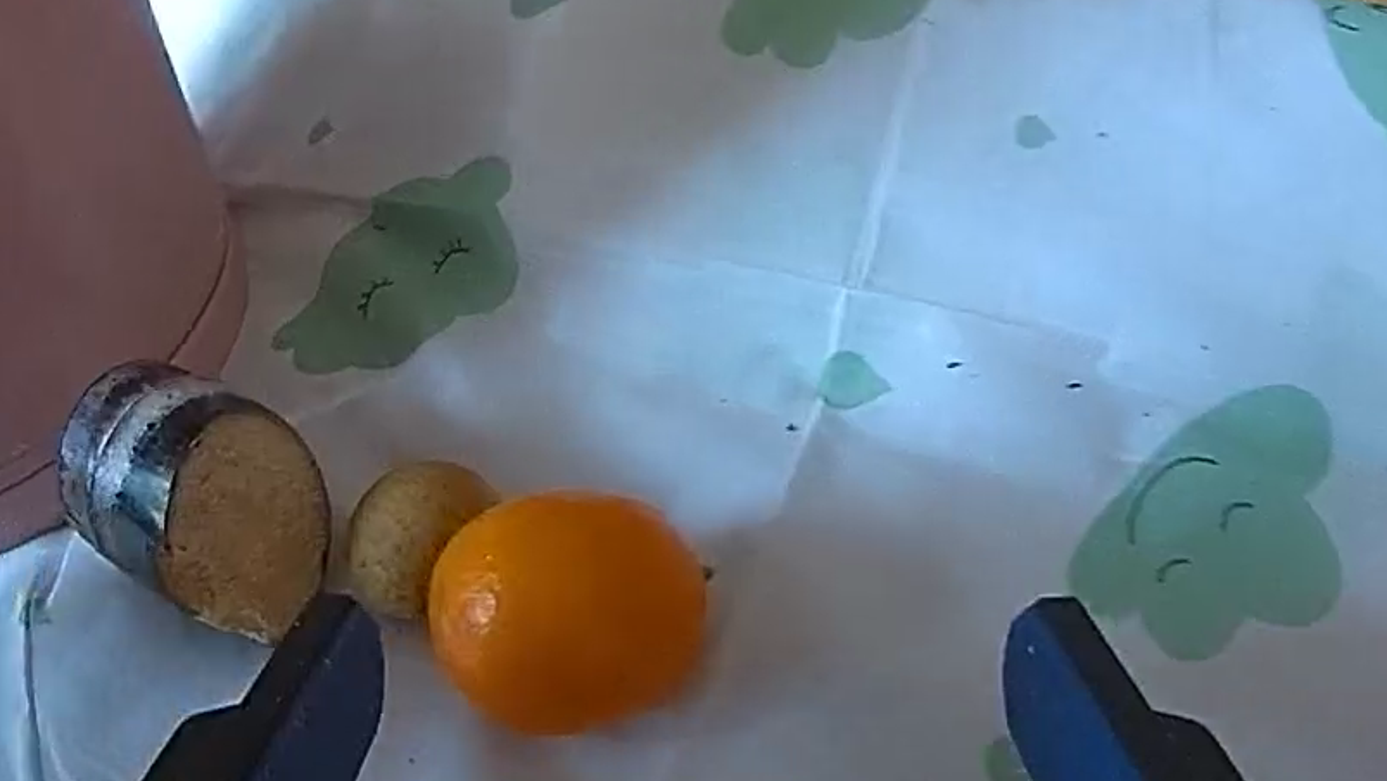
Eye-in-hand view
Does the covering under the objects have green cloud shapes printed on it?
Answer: Yes, it does
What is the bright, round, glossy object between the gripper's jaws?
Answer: An orange
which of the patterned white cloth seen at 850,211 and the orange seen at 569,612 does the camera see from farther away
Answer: The patterned white cloth lies farther out.
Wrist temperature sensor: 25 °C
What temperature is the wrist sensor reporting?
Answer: The wrist sensor is reporting 25 °C.
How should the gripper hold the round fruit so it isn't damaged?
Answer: Gently, without squeezing hard
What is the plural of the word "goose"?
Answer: Geese
